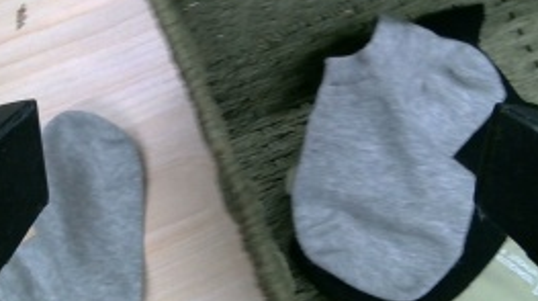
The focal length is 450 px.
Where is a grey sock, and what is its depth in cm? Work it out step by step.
Location: (383, 187)
Opposite edges: (357, 287), (428, 30)
Size in the image = √((428 − 357)² + (287 − 30)²) = 267 px
Physical size ≈ 12.3 cm
Distance = focal length × physical size ÷ size in the image = 450 × 12.3 ÷ 267 = 20.7 cm
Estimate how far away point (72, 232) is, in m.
0.244
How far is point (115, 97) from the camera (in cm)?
26.1
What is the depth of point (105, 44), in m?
0.267
